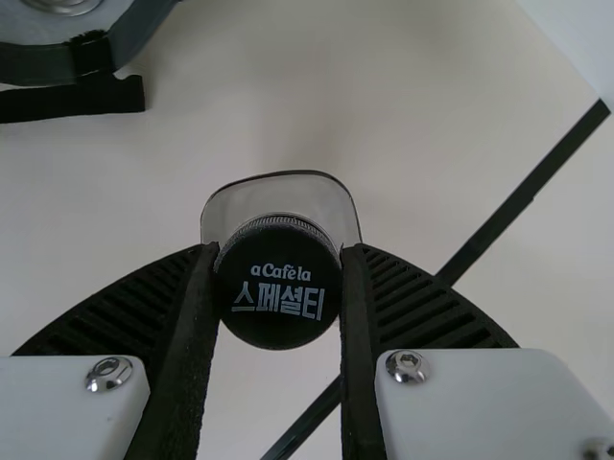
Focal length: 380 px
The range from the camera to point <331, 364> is 32.2 cm.
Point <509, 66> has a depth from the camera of 34.1 cm.
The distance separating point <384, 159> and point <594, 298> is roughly 24.4 cm.
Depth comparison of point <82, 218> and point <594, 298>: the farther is point <594, 298>.
